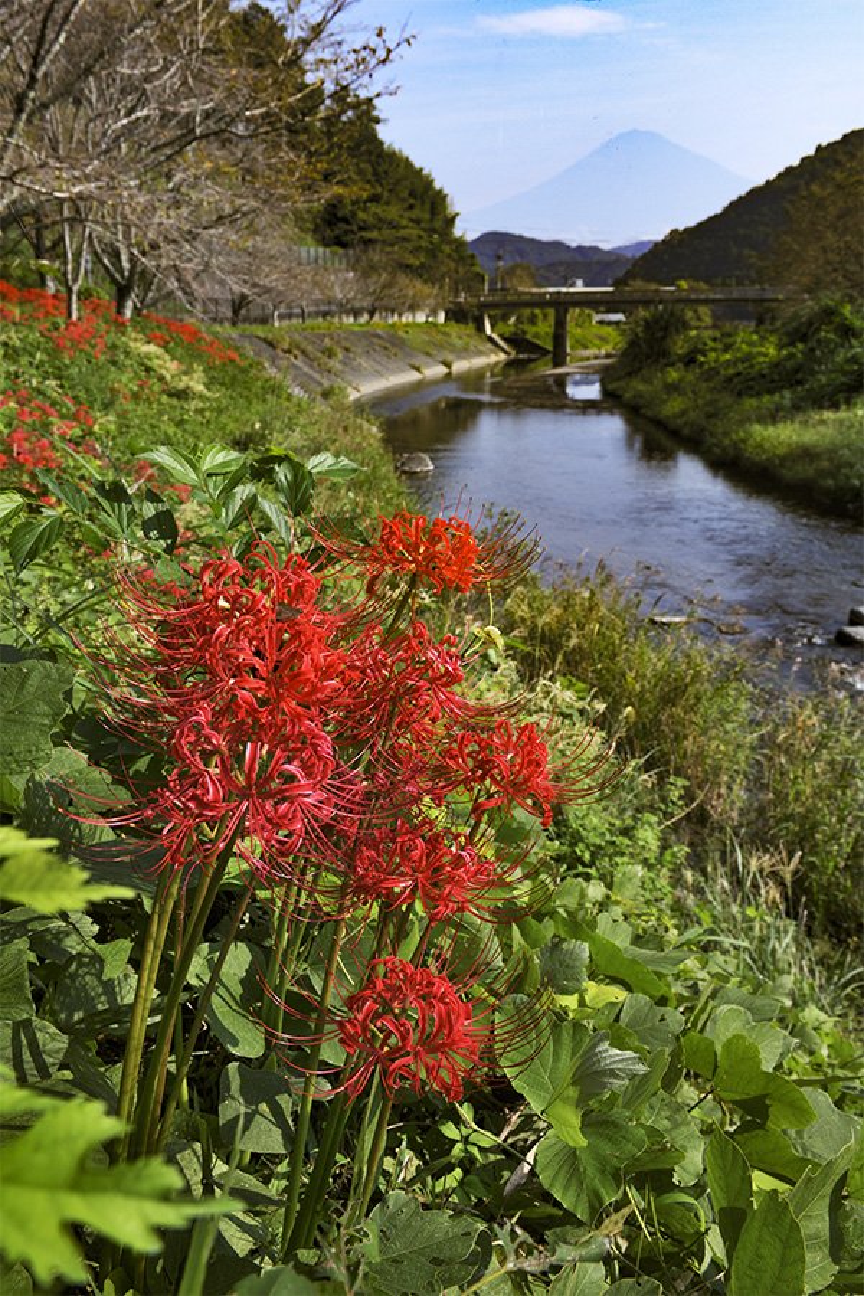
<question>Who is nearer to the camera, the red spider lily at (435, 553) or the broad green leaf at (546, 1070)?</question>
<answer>red spider lily</answer>
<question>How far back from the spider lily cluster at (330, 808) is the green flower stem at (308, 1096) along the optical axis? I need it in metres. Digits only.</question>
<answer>0.144</answer>
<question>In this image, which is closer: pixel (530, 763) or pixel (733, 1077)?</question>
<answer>pixel (530, 763)</answer>
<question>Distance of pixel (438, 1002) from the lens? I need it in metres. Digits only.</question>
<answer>0.985</answer>
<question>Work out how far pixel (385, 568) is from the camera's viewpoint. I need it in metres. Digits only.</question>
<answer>1.062</answer>
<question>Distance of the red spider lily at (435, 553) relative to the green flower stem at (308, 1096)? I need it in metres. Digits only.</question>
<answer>0.470</answer>
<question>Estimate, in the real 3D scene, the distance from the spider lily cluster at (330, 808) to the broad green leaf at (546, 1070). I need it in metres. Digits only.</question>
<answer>0.422</answer>
